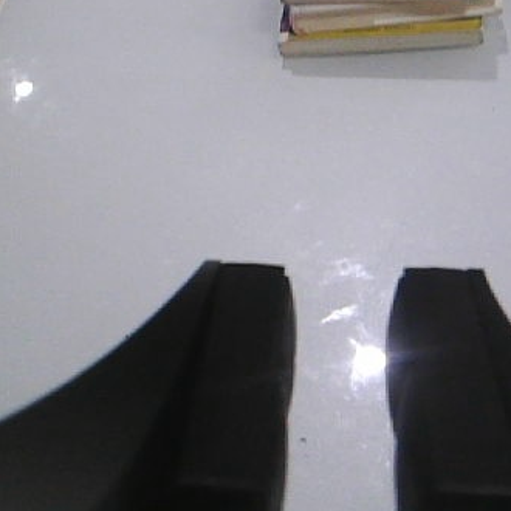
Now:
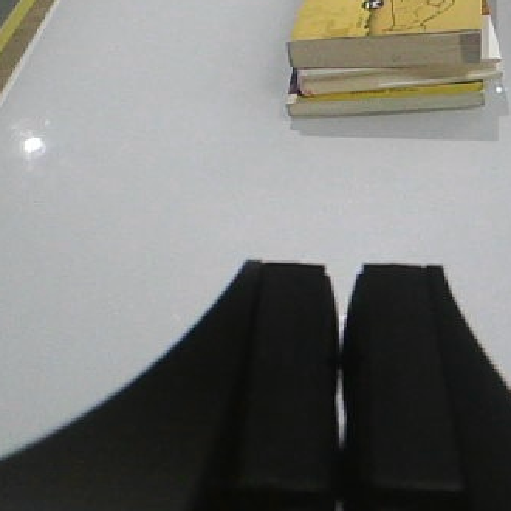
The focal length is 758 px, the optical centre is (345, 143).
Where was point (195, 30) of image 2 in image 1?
out of view
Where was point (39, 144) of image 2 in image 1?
[21, 85]
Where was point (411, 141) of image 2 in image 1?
[406, 81]
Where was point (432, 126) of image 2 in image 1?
[429, 65]
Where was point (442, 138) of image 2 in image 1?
[438, 78]
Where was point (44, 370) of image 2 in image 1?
[31, 316]
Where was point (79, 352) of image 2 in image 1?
[68, 297]
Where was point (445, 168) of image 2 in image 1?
[441, 108]
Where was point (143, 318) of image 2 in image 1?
[132, 263]
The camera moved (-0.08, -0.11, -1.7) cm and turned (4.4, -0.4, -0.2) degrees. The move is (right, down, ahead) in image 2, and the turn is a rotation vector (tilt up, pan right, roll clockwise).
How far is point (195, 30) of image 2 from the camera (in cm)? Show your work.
Match in image 1: out of view, so can't triangulate
Estimated depth ≈ 72.5 cm
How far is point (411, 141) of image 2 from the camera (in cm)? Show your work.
Match in image 1: (406, 81)
Lens distortion: small
Corrected for the turn = (406, 81) rotated by (-4.4, 0.4, 0.2) degrees = (411, 140)
Disparity in y = 140 - 141 = -1 px, too small to triangulate
Estimated depth ≈ 56.6 cm
